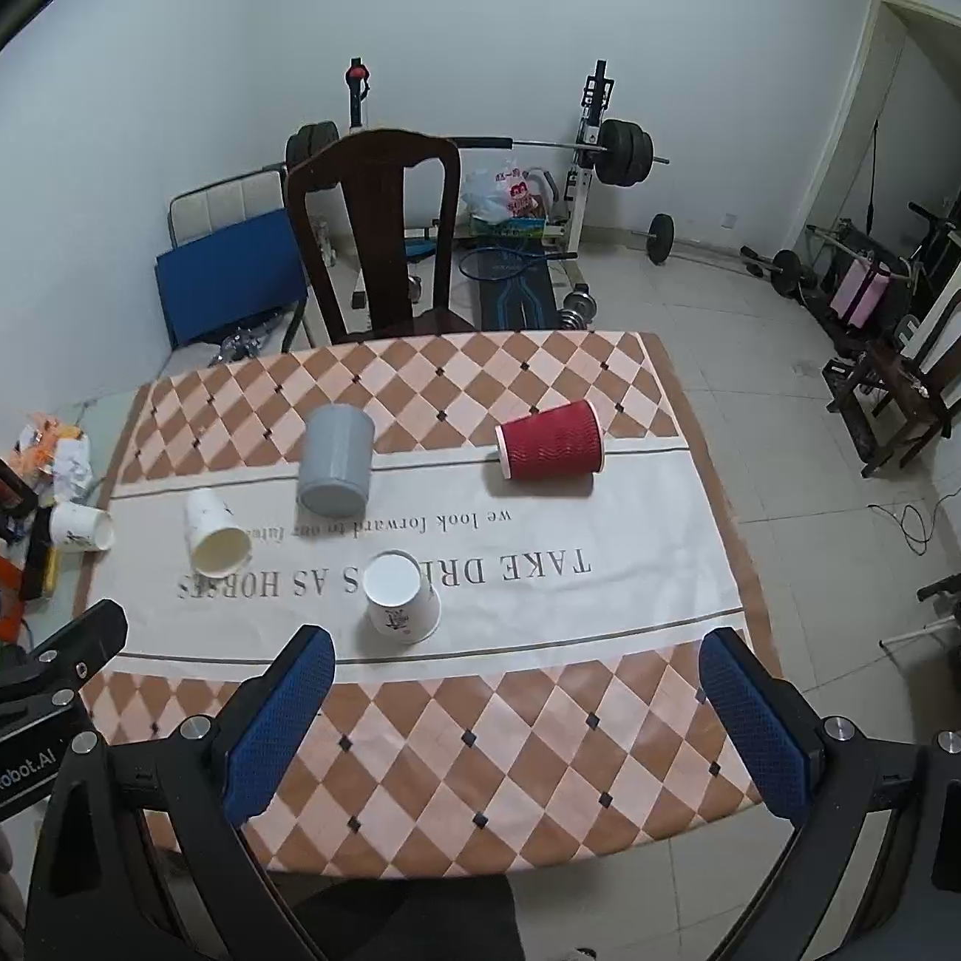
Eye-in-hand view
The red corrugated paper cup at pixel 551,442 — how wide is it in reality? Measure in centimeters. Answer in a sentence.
To grasp the red corrugated paper cup at pixel 551,442, the gripper must open about 8.0 cm.

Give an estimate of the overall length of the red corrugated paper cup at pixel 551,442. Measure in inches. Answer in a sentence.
Measured end to end, the red corrugated paper cup at pixel 551,442 is approximately 4.6 in.

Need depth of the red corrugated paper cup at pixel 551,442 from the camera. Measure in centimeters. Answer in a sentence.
The estimated depth of the red corrugated paper cup at pixel 551,442 from the camera is 49.8 cm.

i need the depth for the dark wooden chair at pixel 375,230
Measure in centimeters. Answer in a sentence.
From the viewpoint of this photo, the dark wooden chair at pixel 375,230 is 94.8 cm away.

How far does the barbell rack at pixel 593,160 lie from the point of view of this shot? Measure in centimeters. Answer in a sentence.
From the viewpoint of this photo, the barbell rack at pixel 593,160 is 158.3 cm away.

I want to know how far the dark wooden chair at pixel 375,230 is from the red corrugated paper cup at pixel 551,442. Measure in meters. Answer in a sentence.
The vector from the dark wooden chair at pixel 375,230 to the red corrugated paper cup at pixel 551,442 has a length of 0.850 m.

